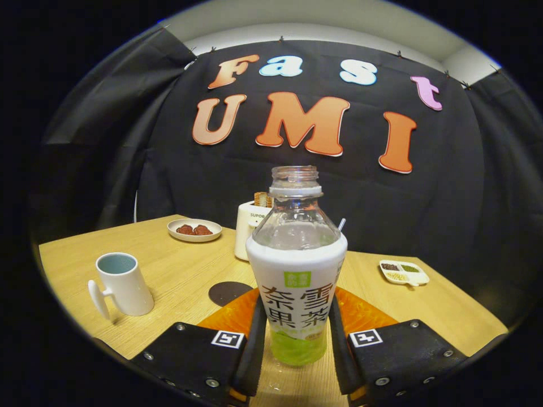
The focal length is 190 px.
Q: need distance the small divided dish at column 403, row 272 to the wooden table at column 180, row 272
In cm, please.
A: around 55.6 centimeters
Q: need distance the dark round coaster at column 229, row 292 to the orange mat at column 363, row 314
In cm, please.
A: around 26.4 centimeters
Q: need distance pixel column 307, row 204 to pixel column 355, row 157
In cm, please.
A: around 61.2 centimeters
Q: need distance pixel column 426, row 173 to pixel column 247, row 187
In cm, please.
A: around 71.7 centimeters
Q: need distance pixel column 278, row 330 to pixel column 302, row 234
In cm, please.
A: around 9.0 centimeters
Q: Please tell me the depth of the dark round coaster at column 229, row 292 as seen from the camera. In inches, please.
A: around 11.3 inches
